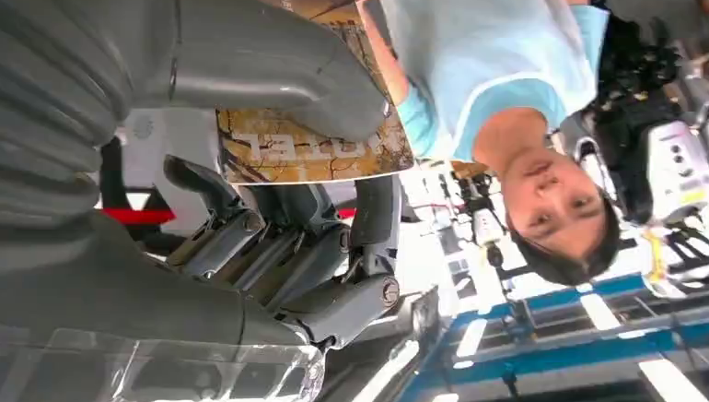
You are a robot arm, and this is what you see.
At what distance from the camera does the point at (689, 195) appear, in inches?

Approximately 59 in

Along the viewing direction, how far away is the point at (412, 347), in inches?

Approximately 188 in

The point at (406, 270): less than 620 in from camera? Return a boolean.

True

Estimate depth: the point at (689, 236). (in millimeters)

Approximately 1595 mm

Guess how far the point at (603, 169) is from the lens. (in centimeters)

Approximately 159 cm

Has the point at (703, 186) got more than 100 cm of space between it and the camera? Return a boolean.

True

